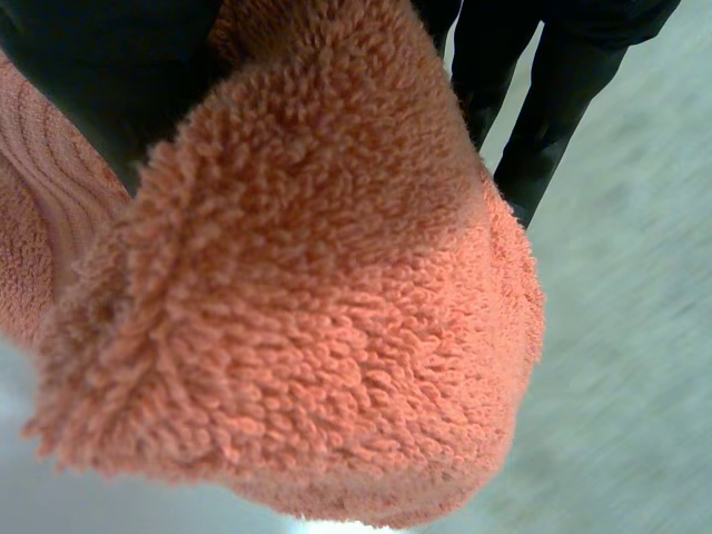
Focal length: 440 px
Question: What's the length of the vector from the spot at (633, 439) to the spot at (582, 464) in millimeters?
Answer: About 55 mm.

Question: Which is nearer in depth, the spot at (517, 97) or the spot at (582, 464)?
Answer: The spot at (582, 464).

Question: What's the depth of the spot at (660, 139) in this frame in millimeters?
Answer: About 476 mm.

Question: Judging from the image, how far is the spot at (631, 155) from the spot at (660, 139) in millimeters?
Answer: About 33 mm.

